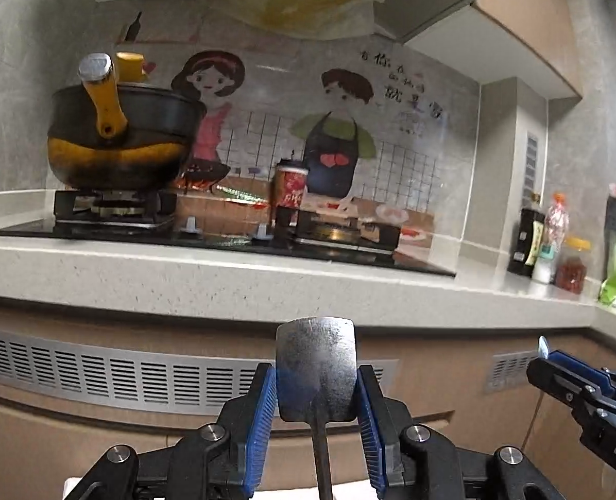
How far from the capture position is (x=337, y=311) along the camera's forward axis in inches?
12.48

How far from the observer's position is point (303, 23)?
0.711 metres

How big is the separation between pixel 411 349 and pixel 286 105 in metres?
0.725

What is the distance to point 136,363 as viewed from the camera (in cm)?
29.2

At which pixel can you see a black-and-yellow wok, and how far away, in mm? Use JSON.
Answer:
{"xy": [122, 140], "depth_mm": 389}

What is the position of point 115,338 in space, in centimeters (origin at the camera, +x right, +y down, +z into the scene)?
(-20.5, 8.7, 28.3)

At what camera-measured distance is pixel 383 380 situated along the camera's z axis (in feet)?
1.243

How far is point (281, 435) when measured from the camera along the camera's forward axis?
0.369 m

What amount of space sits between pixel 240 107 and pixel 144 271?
0.680 meters

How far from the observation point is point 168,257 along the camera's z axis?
0.881 ft

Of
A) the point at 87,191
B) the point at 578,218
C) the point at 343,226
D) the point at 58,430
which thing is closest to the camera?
the point at 58,430

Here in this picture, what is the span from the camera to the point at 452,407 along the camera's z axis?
431 mm

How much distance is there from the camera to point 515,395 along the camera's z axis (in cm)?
48.3

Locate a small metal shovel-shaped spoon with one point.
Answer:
(315, 352)

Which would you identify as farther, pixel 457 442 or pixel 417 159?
pixel 417 159

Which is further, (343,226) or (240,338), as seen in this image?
(343,226)

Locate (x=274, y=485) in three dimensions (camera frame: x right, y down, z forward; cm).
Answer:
(-5.1, 34.0, 36.7)

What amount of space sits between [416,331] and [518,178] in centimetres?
80.3

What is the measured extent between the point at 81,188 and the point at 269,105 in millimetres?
559
